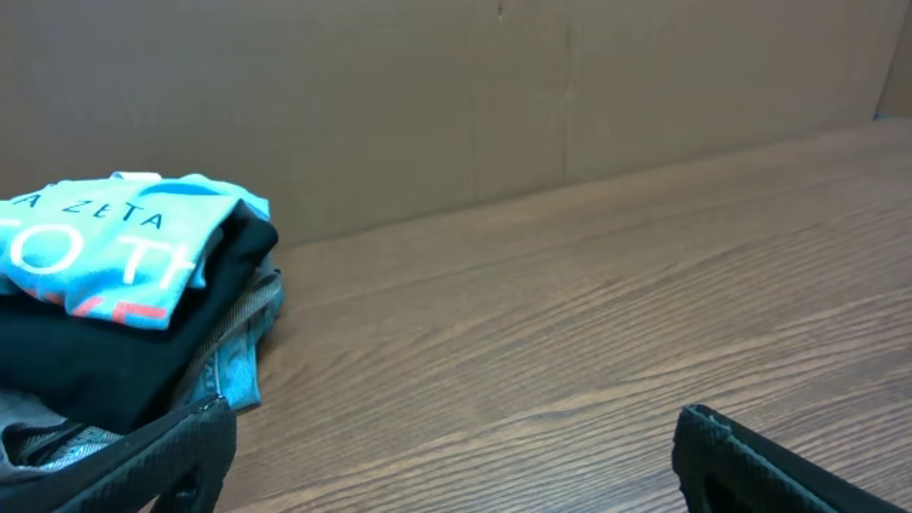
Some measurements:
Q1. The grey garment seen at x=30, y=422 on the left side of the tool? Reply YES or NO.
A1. YES

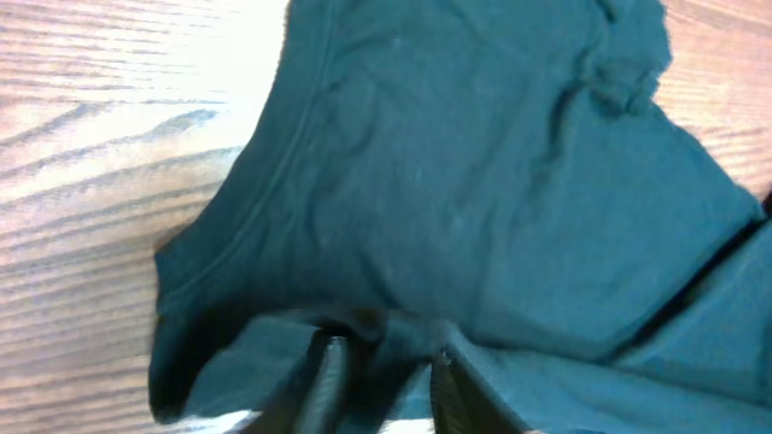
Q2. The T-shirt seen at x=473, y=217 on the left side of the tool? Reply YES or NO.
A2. NO

